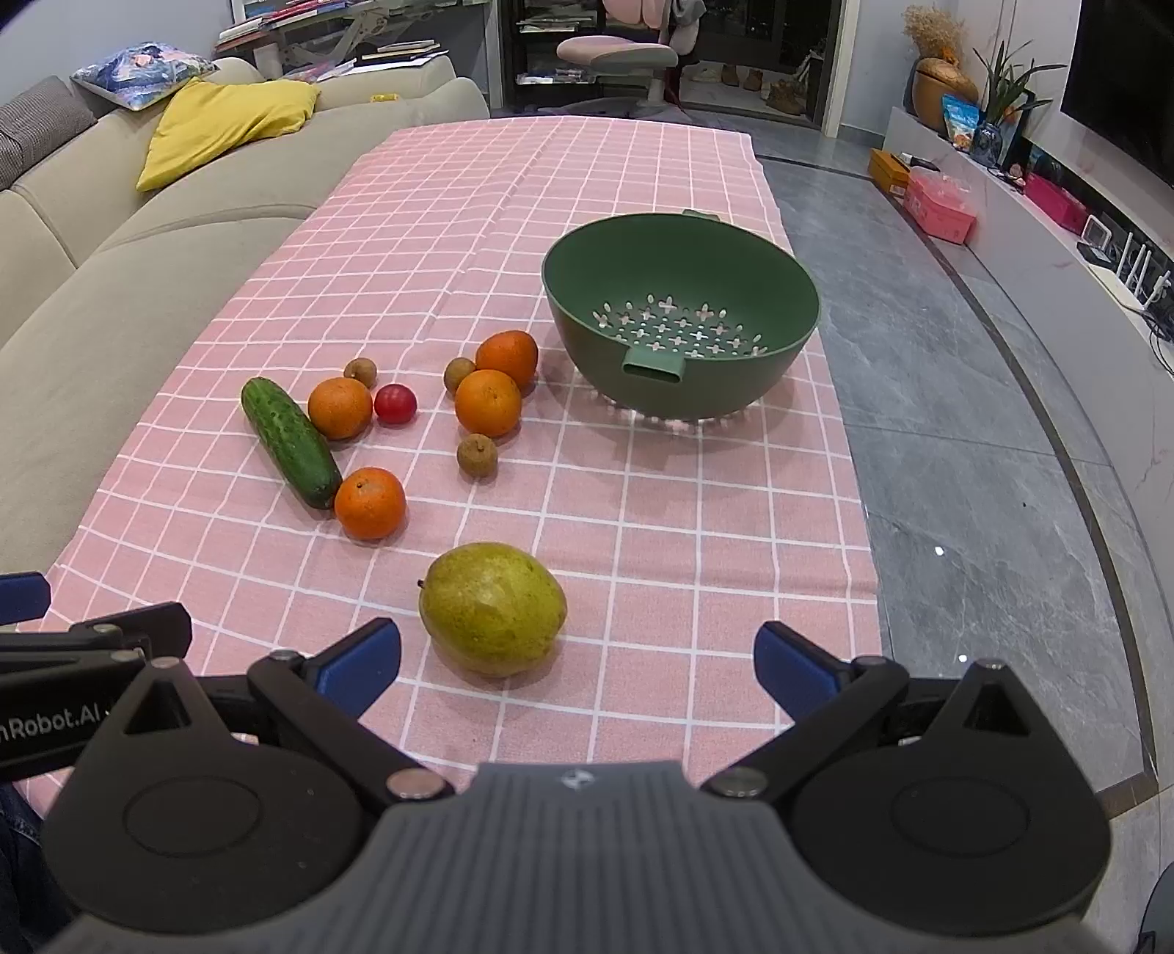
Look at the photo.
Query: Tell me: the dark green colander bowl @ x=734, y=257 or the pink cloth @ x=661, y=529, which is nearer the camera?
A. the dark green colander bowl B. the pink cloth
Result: B
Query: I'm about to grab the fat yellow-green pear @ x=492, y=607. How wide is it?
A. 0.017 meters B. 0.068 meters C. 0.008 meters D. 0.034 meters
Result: B
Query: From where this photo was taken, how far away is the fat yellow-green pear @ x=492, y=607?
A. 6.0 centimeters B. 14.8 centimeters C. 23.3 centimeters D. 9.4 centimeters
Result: C
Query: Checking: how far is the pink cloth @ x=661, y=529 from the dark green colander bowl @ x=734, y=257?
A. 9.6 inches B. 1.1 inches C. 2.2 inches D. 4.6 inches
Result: A
